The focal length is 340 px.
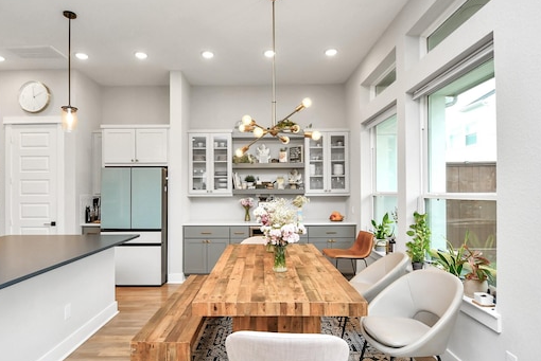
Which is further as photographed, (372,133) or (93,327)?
(372,133)

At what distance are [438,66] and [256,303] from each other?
2.27 metres

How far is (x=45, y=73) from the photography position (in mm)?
4678

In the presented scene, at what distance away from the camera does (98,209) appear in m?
5.08

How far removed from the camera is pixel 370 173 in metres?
4.79

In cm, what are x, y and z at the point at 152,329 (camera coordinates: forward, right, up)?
(213, -78, -98)

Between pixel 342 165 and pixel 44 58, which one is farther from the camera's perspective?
pixel 342 165

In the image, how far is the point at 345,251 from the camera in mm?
4488

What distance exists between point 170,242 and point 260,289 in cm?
321

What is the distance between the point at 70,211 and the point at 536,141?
5063mm

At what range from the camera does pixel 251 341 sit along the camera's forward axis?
1.26m

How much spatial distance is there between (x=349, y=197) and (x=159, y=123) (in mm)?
3286

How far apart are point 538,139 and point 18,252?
11.5 ft

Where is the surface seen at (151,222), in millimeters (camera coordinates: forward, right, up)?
(4660, -1693, -605)

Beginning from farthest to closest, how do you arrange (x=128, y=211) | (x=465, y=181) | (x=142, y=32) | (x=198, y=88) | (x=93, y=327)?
(x=198, y=88)
(x=128, y=211)
(x=142, y=32)
(x=93, y=327)
(x=465, y=181)

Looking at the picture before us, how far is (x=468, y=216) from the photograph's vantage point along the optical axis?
2538 mm

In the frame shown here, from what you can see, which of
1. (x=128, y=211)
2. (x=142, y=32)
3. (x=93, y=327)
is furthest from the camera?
(x=128, y=211)

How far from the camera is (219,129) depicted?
5397 mm

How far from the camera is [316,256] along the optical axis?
3014 mm

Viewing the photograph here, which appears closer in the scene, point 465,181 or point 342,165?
point 465,181

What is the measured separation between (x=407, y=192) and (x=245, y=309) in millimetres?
2202

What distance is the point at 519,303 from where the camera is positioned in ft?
6.02

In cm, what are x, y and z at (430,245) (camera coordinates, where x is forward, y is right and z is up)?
(304, 143, -59)
